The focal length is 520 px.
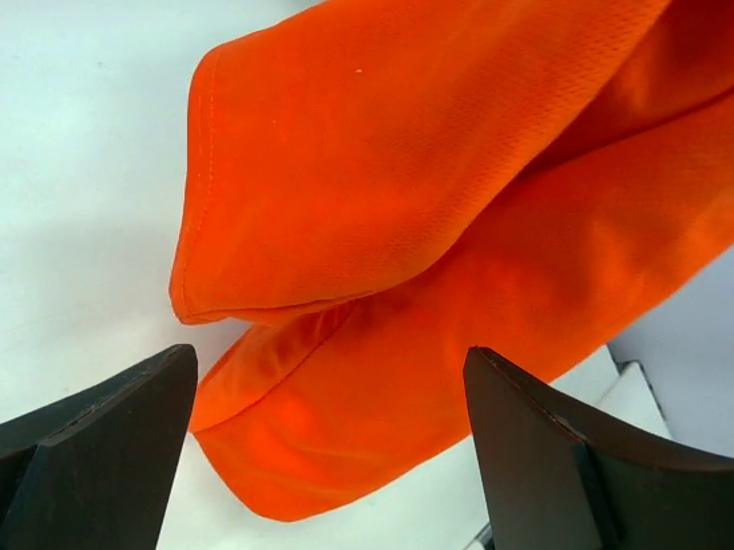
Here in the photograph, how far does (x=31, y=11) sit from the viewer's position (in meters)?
0.361

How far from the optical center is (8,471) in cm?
6.5

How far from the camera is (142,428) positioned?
0.358ft

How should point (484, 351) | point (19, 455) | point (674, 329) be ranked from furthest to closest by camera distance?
point (674, 329)
point (484, 351)
point (19, 455)

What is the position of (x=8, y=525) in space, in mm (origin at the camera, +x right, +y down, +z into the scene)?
(-47, 33, 65)

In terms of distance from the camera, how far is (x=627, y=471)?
2.47 inches

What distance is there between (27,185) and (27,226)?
0.093ft

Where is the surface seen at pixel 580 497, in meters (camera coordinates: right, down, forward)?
(0.031, 0.032, 0.074)

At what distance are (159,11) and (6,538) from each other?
0.454 m

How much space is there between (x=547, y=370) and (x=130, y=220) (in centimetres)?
29.8

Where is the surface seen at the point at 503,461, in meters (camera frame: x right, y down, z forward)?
(0.029, 0.040, 0.111)

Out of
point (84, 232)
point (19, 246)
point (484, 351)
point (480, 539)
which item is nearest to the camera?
point (484, 351)

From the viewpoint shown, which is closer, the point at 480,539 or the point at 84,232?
the point at 84,232

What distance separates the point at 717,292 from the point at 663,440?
2.182 feet

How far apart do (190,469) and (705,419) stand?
2.167 feet

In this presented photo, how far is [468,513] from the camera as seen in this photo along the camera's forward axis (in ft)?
1.528

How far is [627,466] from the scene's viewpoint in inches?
2.49

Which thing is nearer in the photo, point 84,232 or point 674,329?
point 84,232

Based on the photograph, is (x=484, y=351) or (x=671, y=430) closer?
(x=484, y=351)

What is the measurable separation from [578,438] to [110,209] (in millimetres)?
351

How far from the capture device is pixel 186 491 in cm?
32.9

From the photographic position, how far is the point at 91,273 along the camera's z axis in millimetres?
334

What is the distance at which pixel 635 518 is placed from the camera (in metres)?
0.061
